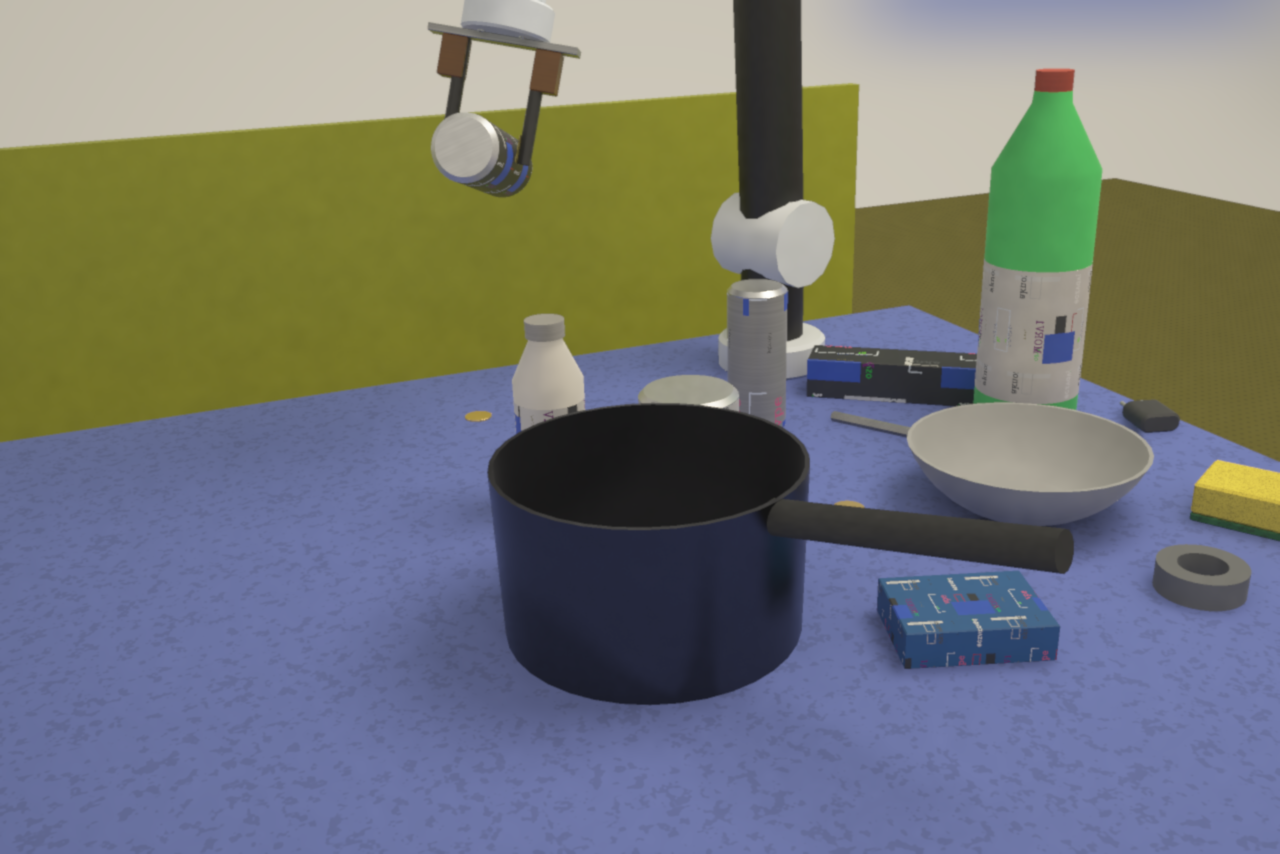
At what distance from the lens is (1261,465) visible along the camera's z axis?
3.208 ft

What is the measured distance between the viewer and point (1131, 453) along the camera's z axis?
0.912m

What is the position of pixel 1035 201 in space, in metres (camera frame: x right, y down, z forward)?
(0.319, -0.182, 0.956)

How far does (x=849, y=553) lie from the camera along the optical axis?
858 millimetres

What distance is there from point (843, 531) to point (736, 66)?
2.103 feet

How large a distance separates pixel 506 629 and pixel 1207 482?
20.77 inches

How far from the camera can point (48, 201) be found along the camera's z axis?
3.949 ft

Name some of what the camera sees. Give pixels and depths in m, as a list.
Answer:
- bottle (1039, 253): 0.969 m

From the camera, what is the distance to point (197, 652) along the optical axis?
76.1 centimetres

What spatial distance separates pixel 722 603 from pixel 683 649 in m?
0.035

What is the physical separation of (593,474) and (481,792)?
0.891 feet

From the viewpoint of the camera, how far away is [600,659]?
68.5 centimetres

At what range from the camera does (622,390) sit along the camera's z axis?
47.25 inches

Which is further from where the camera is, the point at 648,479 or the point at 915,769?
the point at 648,479

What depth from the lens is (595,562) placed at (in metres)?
0.660

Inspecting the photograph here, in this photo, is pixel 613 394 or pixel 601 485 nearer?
pixel 601 485

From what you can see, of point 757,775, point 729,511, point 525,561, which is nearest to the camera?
point 757,775

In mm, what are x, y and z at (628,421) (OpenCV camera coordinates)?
(-8, -4, 832)
